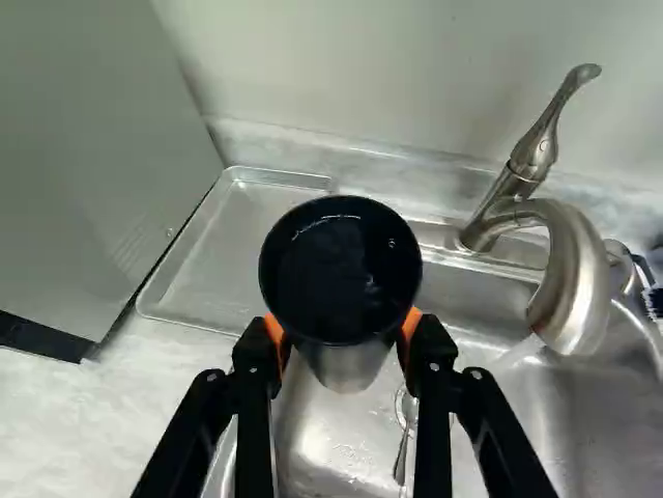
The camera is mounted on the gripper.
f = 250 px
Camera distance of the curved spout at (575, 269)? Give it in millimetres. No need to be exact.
179 mm

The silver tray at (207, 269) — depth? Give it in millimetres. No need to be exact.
400 mm

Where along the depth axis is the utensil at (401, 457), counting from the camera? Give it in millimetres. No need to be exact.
446 mm

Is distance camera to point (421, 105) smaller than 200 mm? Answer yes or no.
no

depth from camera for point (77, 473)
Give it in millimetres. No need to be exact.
260 mm

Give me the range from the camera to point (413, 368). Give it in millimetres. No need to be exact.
126 mm

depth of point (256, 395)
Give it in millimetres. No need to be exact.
110 mm

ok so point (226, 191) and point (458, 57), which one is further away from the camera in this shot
point (226, 191)

